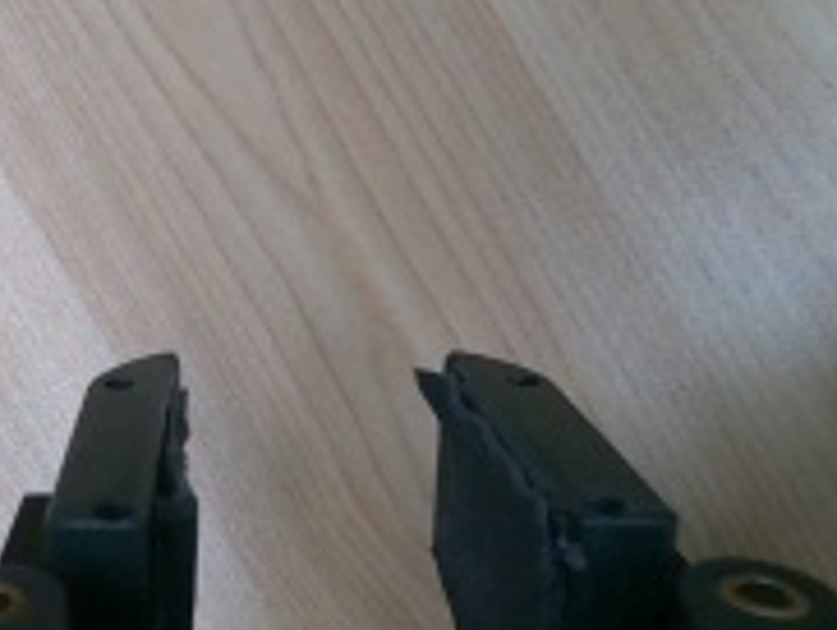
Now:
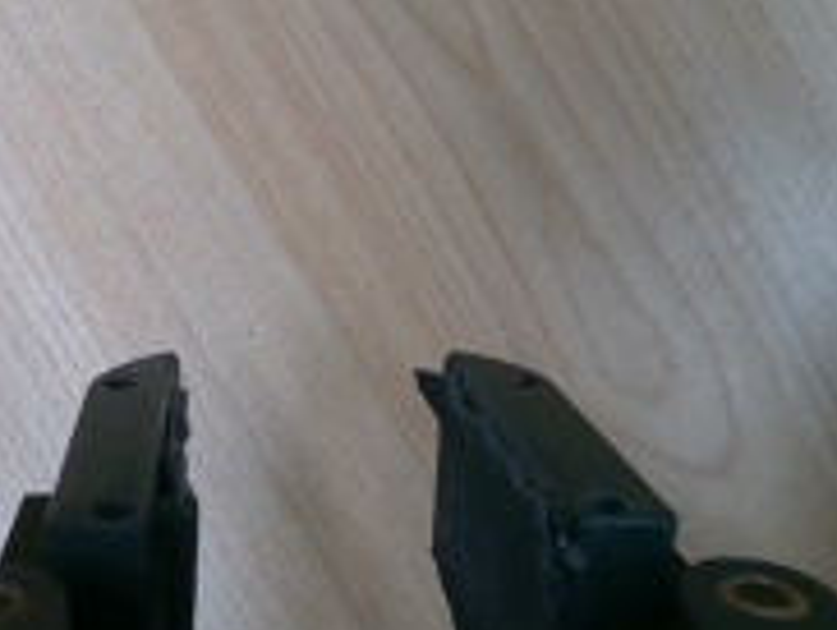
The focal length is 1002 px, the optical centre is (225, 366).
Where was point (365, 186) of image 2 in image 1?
[204, 315]
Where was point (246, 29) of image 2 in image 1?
[91, 163]
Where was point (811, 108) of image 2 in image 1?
[622, 245]
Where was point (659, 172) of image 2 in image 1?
[480, 305]
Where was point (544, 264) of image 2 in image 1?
[372, 392]
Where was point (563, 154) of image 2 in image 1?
[390, 286]
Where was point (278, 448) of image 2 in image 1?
hidden
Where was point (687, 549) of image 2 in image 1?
out of view
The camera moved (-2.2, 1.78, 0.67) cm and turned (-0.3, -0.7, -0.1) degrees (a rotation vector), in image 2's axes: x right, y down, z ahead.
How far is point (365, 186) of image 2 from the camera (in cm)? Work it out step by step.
In image 1: (204, 315)
Lens distortion: small
Corrected for the turn = (204, 315) rotated by (0.3, 0.7, 0.1) degrees = (216, 310)
Disparity in x = 216 - 365 = -149 px
Pixels from centre = 216 - 225 = -9 px
Depth = (focal length × move right - pixels from centre × move ahead) / disparity = (1002 × (-2.2) - (-9) × 0.67) / (-149) = (-2204.4 - (-6.03)) / (-149) = -2198.37 / (-149) = 14.8 cm
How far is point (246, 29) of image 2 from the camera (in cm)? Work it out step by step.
In image 1: (91, 163)
Lens distortion: small
Corrected for the turn = (91, 163) rotated by (0.3, 0.7, 0.1) degrees = (104, 158)
Disparity in x = 104 - 246 = -142 px
Pixels from centre = 104 - 225 = -121 px
Depth = (focal length × move right - pixels from centre × move ahead) / disparity = (1002 × (-2.2) - (-121) × 0.67) / (-142) = (-2204.4 - (-81.07)) / (-142) = -2123.33 / (-142) = 15.0 cm
